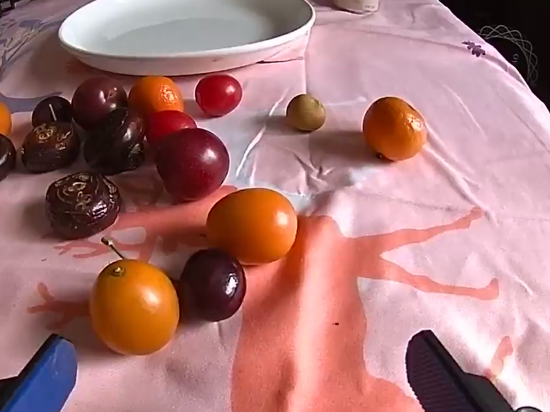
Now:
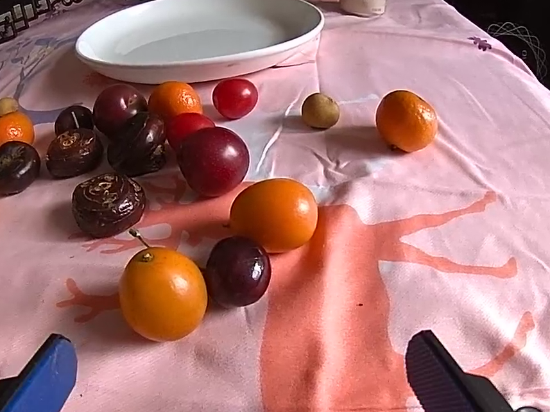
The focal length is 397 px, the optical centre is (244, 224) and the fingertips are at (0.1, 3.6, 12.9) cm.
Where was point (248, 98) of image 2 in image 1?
[231, 96]
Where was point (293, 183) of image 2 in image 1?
[273, 194]
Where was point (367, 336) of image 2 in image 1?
[342, 357]
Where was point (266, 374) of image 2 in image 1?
[237, 393]
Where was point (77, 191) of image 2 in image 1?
[51, 190]
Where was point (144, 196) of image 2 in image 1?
[119, 198]
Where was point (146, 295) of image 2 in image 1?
[117, 309]
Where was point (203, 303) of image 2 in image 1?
[174, 317]
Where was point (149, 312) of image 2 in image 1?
[119, 325]
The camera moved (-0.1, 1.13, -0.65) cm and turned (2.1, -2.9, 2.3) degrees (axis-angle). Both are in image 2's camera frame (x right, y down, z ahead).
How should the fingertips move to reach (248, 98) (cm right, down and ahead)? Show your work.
Same point in image 1: (231, 96)
Lens distortion: small
With the camera's turn undone = (231, 96) rotated by (-2.1, 2.9, -2.3) degrees = (246, 112)
Shift in y = 112 - 98 = 14 px
Pixels from centre = 112 - 224 = -112 px
Depth = (focal length · move down - pixels from centre · move ahead) / shift = (397 · 1.13 - (-112) · (-0.65)) / 14 = (448.61 - 72.8) / 14 = 375.81 / 14 = 26.8 cm
Right of the camera ≈ 0.3 cm
Down from the camera ≈ -8.8 cm
From the fingertips = (right, down, depth) - fingertips = (0.3, -8.8, 26.8) - (0.1, 3.6, 12.9) = (0.2, -12.4, 13.9) cm
Between the fingers? no
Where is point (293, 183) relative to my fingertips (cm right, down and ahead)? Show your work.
Same point in image 1: (273, 194)
Lens distortion: small
With the camera's turn undone = (273, 194) rotated by (-2.1, 2.9, -2.3) degrees = (292, 207)
Shift in y = 207 - 183 = 24 px
Pixels from centre = 207 - 224 = -17 px
Depth = (focal length · move down - pixels from centre · move ahead) / shift = (397 · 1.13 - (-17) · (-0.65)) / 24 = (448.61 - 11.05) / 24 = 437.56 / 24 = 18.2 cm
Right of the camera = (x - centre x) · depth / focal length = (293 - 244) · 18.2 / 397 = 2.2 cm
Down from the camera = (y - centre y) · depth / focal length = (183 - 224) · 18.2 / 397 = -1.9 cm
From the fingertips = (right, down, depth) - fingertips = (2.2, -1.9, 18.2) - (0.1, 3.6, 12.9) = (2.1, -5.5, 5.3) cm
Between the fingers? no
